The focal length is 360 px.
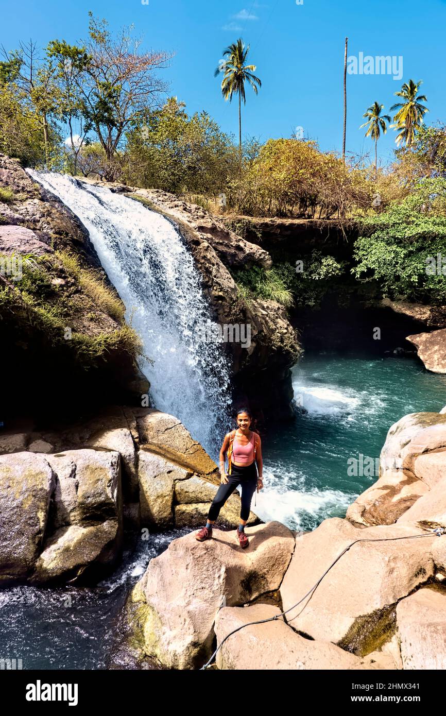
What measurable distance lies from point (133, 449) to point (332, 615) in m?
4.05

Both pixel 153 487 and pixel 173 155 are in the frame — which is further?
pixel 173 155

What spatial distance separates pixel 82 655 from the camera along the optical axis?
4148 mm

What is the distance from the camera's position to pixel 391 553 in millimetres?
3857

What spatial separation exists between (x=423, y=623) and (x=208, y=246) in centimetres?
984

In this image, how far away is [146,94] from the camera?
19438 millimetres

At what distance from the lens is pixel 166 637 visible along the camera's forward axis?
393 cm

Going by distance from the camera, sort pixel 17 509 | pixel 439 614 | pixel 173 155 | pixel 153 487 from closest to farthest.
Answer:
pixel 439 614
pixel 17 509
pixel 153 487
pixel 173 155

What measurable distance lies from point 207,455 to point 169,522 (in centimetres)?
155

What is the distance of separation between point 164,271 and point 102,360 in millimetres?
3739

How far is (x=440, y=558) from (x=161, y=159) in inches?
721

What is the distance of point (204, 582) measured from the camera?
416cm

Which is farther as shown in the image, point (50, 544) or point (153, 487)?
point (153, 487)

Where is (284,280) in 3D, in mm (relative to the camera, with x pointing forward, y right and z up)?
(18438, 3135, 3922)

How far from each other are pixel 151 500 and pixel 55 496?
1589 mm

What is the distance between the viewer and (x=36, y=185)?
9211 mm

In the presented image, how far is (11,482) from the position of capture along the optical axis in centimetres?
526

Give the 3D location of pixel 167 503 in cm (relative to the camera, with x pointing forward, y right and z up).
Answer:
(634, -97, -255)

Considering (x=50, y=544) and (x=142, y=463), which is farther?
(x=142, y=463)

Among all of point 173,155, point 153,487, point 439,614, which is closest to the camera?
point 439,614

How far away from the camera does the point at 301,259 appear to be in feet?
61.0

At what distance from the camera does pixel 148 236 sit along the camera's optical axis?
406 inches

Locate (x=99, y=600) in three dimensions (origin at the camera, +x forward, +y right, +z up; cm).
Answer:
(490, -167, -329)
